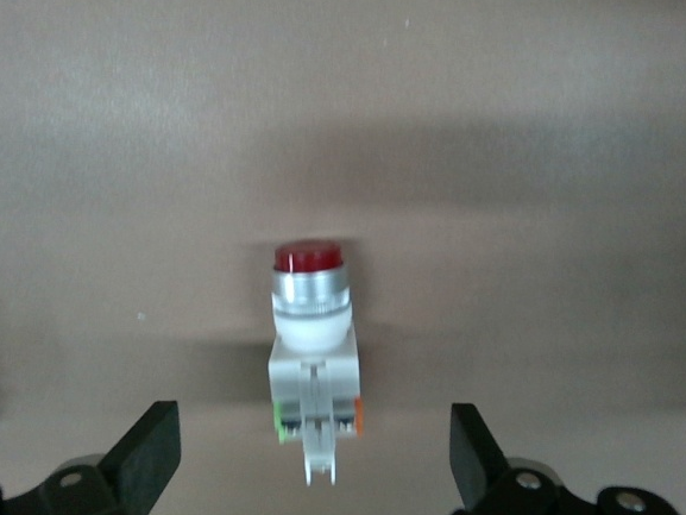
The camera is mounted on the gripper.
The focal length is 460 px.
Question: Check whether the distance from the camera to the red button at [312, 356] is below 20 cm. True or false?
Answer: True

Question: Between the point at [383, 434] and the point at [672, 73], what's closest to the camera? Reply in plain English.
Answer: It's the point at [672, 73].

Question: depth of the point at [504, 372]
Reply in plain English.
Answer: It's about 20 cm away.

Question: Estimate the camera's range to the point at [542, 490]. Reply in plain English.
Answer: Maybe 10 cm.

